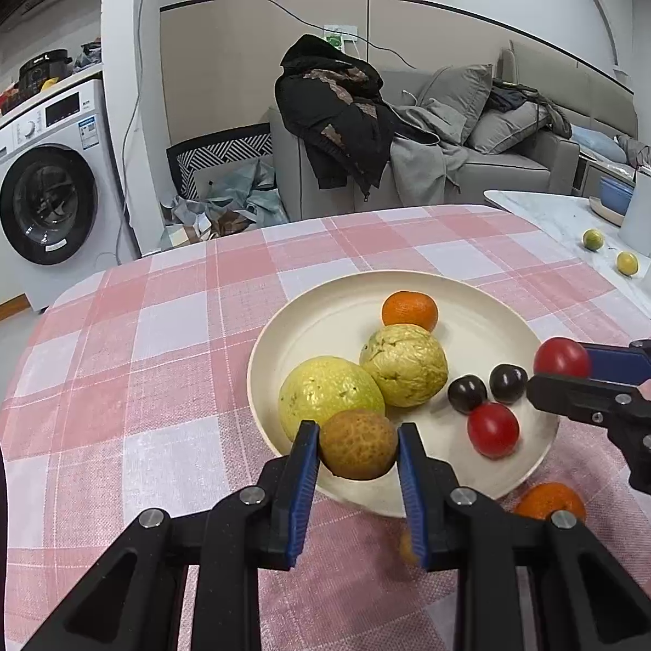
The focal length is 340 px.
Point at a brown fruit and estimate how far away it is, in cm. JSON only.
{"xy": [359, 441], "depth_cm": 10.9}
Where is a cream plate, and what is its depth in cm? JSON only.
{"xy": [334, 318], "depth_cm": 25.5}
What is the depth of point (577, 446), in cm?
18.0
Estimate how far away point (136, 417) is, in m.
0.192
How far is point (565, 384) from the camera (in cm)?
12.3
